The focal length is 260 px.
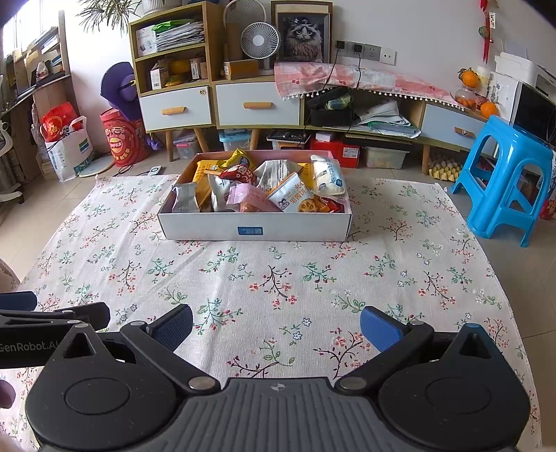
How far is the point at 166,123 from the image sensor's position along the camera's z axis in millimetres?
1050

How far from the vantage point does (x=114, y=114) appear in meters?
1.049

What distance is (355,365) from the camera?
8.49 inches

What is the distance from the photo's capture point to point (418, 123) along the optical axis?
0.943 metres

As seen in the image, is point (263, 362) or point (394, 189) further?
point (394, 189)

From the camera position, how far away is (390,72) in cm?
100.7

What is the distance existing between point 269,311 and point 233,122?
101.2 centimetres

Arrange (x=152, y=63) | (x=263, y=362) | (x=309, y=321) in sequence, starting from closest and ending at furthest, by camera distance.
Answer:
1. (x=263, y=362)
2. (x=309, y=321)
3. (x=152, y=63)

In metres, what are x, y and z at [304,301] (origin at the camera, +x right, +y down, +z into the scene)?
(0.026, 0.059, 0.271)

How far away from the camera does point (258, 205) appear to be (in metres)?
0.311

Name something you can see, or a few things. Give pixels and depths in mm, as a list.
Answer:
- distant white cardboard snack box [254, 228]: 321 mm
- floral cloth [278, 278]: 292 mm

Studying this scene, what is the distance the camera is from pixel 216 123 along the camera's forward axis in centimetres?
105.2

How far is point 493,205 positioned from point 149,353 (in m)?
1.106

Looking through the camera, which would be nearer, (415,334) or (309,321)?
(415,334)

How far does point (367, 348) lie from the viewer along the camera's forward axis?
0.228 metres

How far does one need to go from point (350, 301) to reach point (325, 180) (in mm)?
166

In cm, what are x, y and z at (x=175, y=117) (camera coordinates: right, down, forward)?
(-48.4, -59.6, 102.9)

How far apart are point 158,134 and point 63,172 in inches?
30.85
